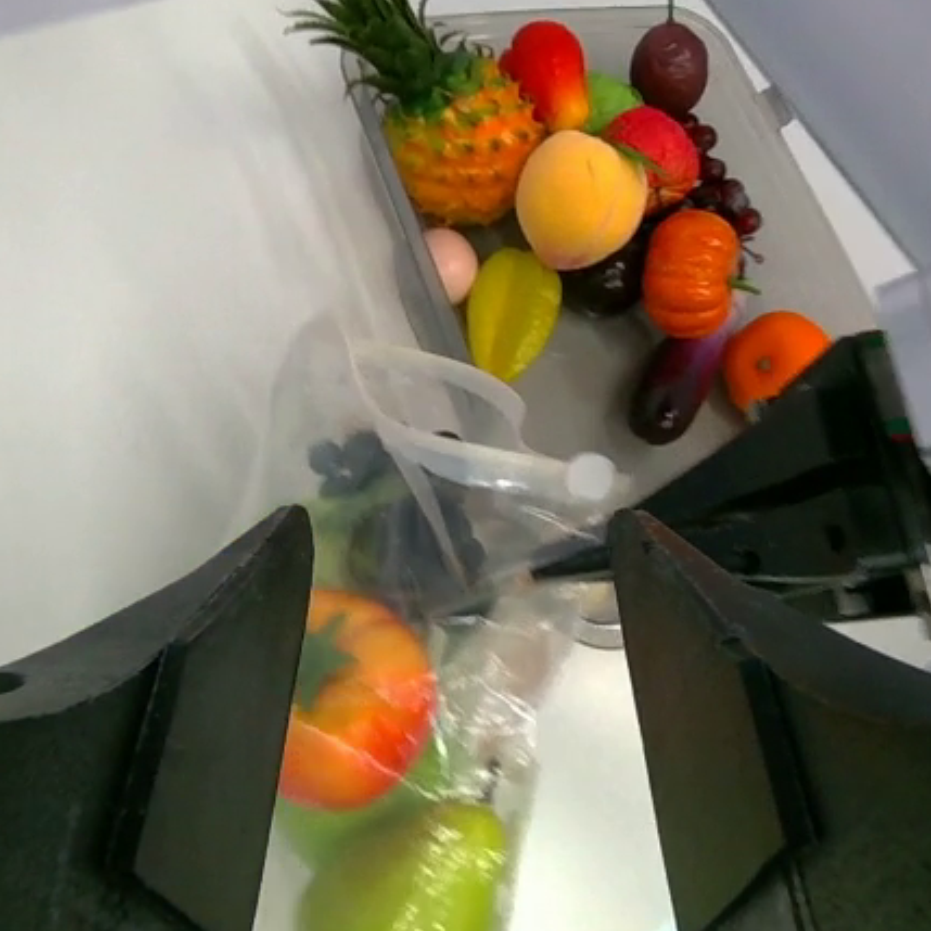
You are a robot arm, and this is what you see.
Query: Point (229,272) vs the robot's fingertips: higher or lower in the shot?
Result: higher
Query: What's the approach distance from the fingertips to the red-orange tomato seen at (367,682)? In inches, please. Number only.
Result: 1.9
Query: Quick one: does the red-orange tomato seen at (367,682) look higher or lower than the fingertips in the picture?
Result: lower
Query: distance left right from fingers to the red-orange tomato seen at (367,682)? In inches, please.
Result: left 1.6
